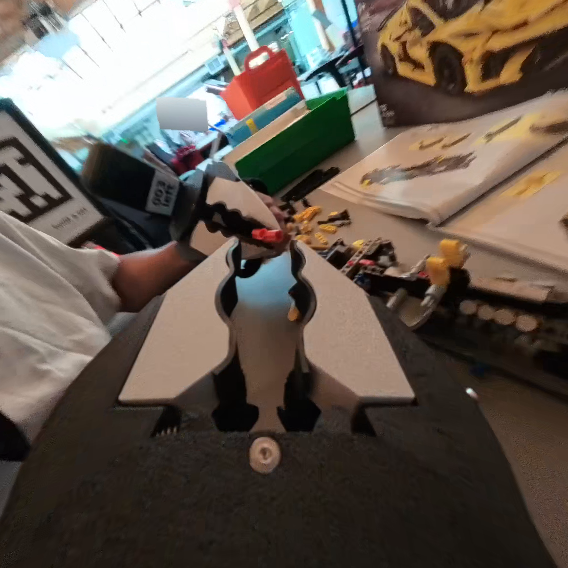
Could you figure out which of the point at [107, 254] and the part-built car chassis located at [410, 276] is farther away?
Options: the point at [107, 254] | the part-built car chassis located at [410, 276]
the point at [107, 254]
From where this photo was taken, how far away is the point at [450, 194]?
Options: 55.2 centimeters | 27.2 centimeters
27.2 centimeters
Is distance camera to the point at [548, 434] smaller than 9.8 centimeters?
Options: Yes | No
No
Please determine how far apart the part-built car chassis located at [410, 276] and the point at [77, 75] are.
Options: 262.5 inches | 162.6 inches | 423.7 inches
262.5 inches
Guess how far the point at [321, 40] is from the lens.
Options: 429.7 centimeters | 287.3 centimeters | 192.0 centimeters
429.7 centimeters
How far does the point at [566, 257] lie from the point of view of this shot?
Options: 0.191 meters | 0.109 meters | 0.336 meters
0.191 meters
